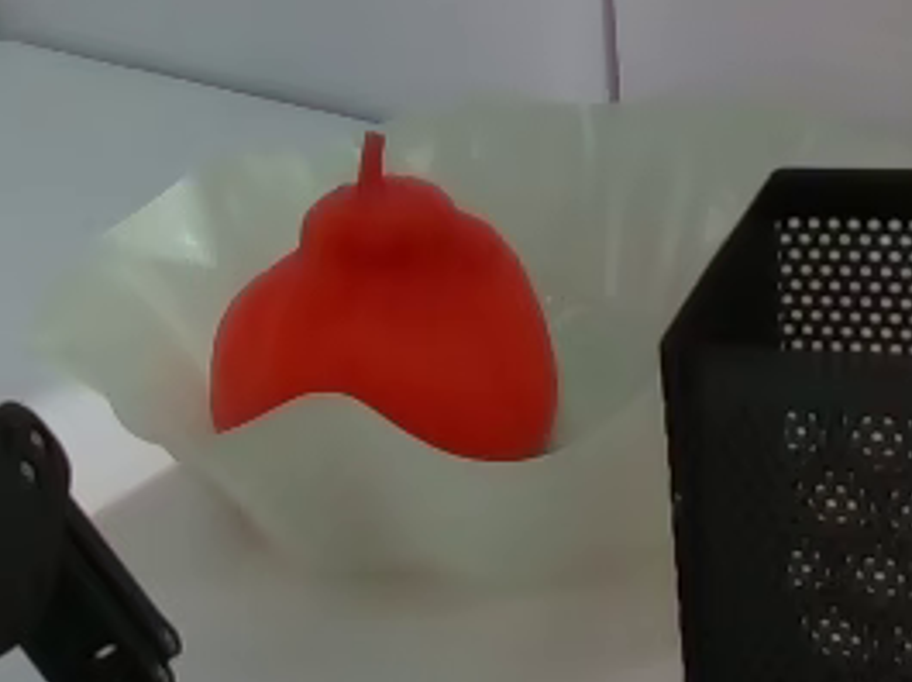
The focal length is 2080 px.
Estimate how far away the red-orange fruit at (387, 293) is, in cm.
50.4
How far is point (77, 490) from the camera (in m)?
0.54
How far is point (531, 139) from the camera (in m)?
0.59
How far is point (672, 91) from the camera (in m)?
0.65
